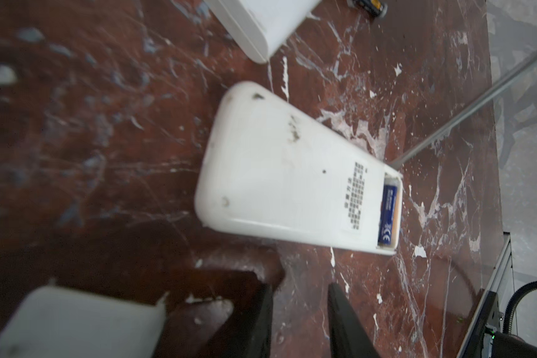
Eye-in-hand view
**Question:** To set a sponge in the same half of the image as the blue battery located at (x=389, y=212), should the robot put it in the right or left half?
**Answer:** right

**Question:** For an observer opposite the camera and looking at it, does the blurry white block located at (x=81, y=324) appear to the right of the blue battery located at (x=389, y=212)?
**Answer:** yes

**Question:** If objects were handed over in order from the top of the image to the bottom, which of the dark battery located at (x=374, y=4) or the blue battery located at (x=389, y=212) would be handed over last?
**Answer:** the blue battery

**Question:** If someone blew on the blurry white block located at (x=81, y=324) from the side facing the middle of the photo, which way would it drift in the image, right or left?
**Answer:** left

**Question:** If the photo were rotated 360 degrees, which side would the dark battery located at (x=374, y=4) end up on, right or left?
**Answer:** right

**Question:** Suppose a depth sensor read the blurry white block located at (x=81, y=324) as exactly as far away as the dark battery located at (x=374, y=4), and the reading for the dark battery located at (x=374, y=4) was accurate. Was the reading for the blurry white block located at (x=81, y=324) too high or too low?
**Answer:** too high

